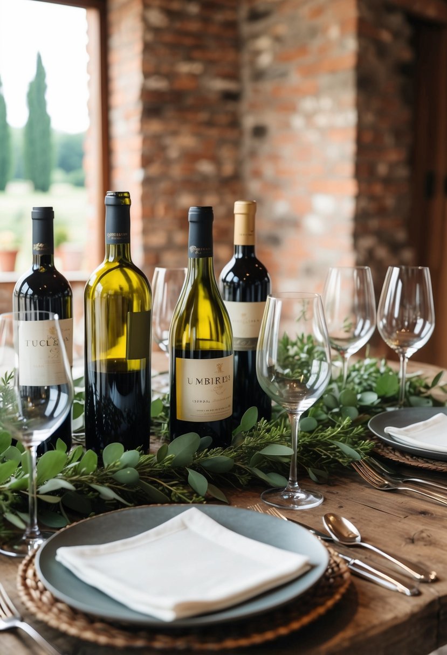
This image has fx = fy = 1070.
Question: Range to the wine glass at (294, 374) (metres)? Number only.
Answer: 1.163

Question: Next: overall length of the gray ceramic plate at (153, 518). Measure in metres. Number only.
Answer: 0.272

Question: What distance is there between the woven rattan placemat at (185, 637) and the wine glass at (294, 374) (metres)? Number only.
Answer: 0.359

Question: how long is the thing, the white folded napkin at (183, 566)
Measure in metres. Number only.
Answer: 0.225

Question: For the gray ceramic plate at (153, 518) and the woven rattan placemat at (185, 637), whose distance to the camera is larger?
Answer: gray ceramic plate

